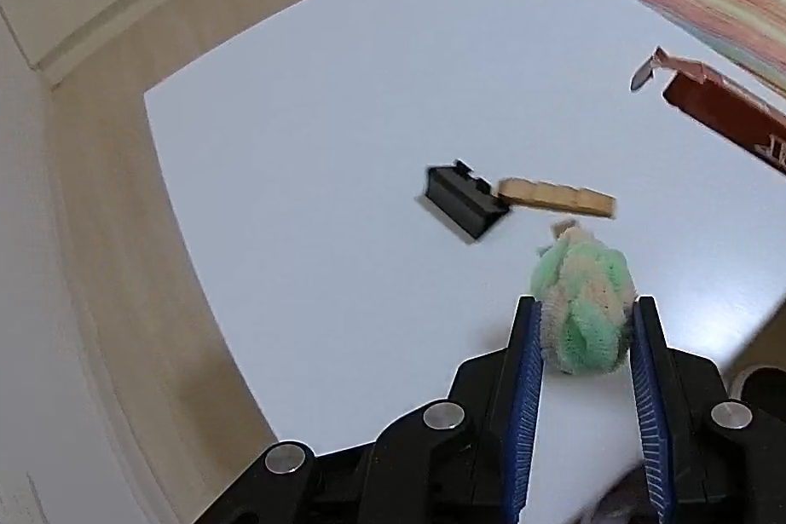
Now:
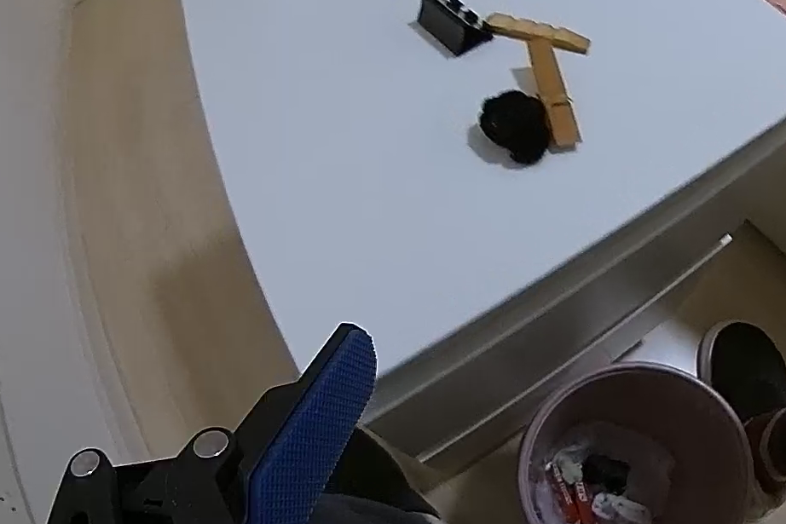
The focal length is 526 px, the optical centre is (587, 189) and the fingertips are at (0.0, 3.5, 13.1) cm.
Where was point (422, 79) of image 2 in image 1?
[444, 276]
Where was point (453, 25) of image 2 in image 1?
[468, 210]
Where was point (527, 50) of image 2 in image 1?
[550, 223]
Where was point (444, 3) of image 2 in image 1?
[453, 179]
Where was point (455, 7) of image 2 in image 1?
[464, 177]
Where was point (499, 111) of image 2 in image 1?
[537, 317]
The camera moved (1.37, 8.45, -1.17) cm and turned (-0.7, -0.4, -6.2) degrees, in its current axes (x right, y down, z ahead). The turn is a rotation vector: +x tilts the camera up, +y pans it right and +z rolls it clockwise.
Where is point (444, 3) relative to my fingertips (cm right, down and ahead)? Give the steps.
Match in image 1: (453, 179)
Lens distortion: too large to triangulate
Depth ~ 26.5 cm
Right of the camera ~ -7.7 cm
Down from the camera ~ -10.1 cm
Offset = (right, down, depth) - fingertips = (-7.7, -10.1, 26.5) - (0.0, 3.5, 13.1) = (-7.7, -13.6, 13.4) cm
If I closed now, would that point be between the fingertips? no
